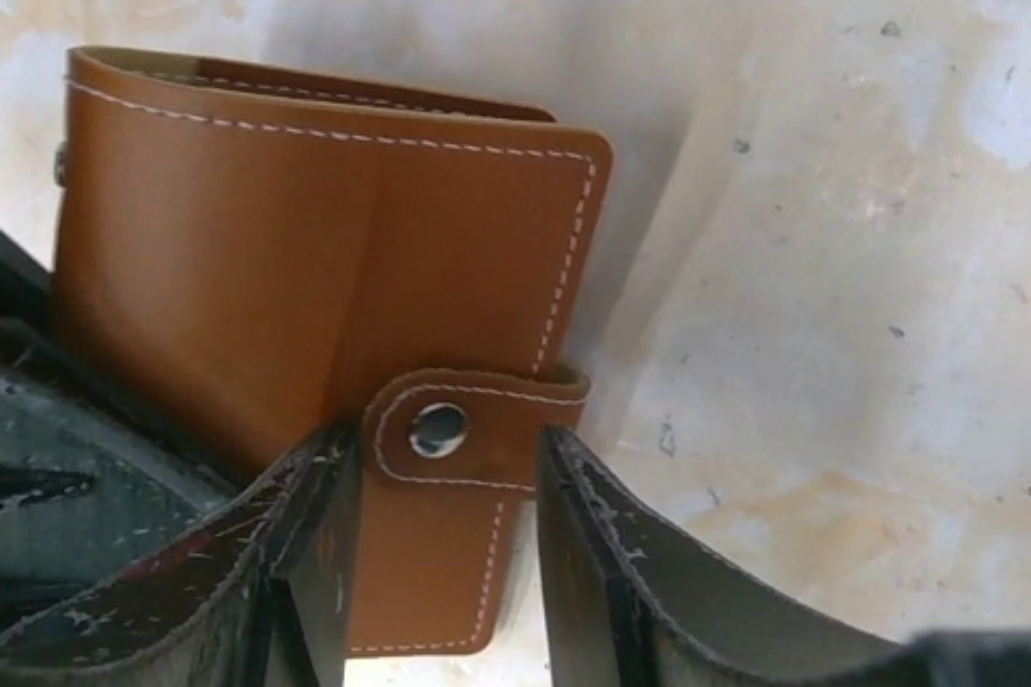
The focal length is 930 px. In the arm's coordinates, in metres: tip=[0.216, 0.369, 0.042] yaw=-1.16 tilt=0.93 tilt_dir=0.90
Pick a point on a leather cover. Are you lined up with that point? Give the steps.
Leather cover: pixel (328, 227)
Going straight down, the gripper lands at: (440, 442)
Error right in the picture ~ -0.003 m
Error up in the picture ~ 0.034 m
Picture right, in the arm's axes = (cos(yaw), sin(yaw)) = (cos(-1.16), sin(-1.16)) = (0.399, -0.917)
Picture up, in the arm's axes = (-sin(yaw), cos(yaw)) = (0.917, 0.399)
Move = error right * picture right + error up * picture up = -0.003 * (0.399, -0.917) + 0.034 * (0.917, 0.399) = (0.030, 0.016) m
New position = tip + move = (0.216, 0.369) + (0.030, 0.016) = (0.246, 0.385) m
Length of the move = sqrt(0.030**2 + 0.016**2) = 0.034 m
Lined up (within 0.02 m)? 0.034 >= 0.02, so no
